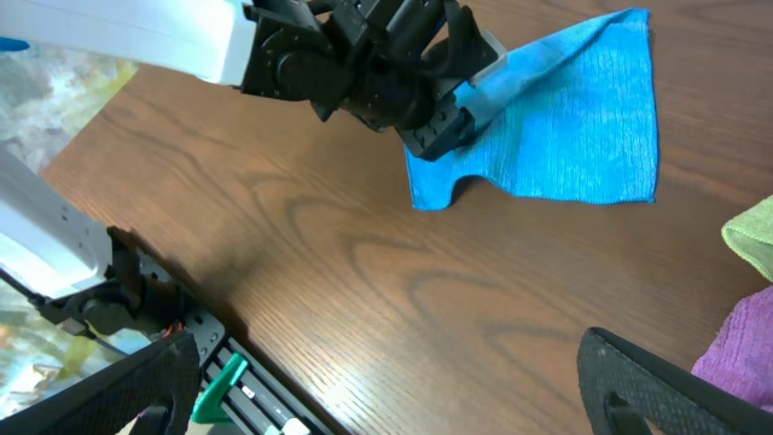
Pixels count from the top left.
Are the jaws located right of the green cloth at (747, 231) in this frame?
Nope

Is the purple cloth at (733, 366) located at a straight-line distance greater than 30 inches from the gripper's fingertips?
Nope

If the green cloth at (747, 231) were slid to the purple cloth at (733, 366), which way would it move in the image, down or up?
Down

Say the robot moves its gripper 20 inches forward in the direction it's pointing. Would the fingertips end up past where they'd be level with the green cloth at (747, 231)?
Yep

